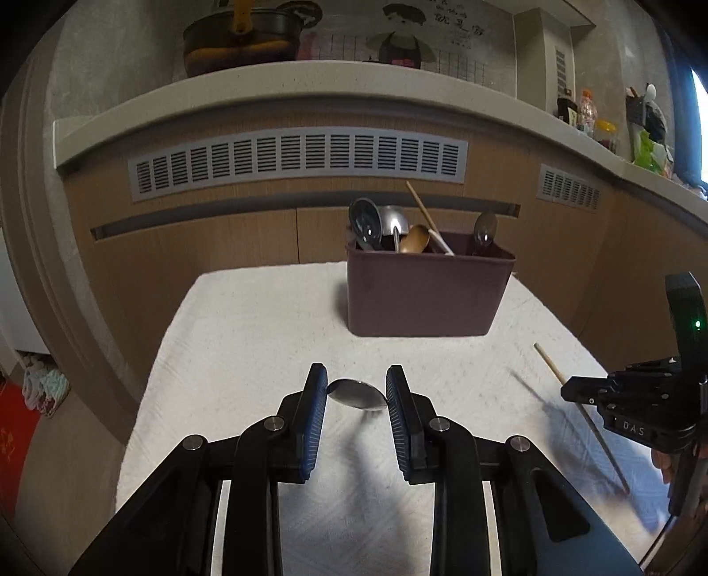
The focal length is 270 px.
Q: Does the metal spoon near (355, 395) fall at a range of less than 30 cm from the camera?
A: yes
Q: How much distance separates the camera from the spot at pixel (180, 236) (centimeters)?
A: 39.2
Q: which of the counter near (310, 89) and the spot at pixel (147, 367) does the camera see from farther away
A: spot at pixel (147, 367)
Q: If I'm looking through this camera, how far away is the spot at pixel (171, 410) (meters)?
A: 0.194
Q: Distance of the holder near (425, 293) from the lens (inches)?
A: 10.7
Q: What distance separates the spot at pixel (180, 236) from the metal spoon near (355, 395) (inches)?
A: 16.9
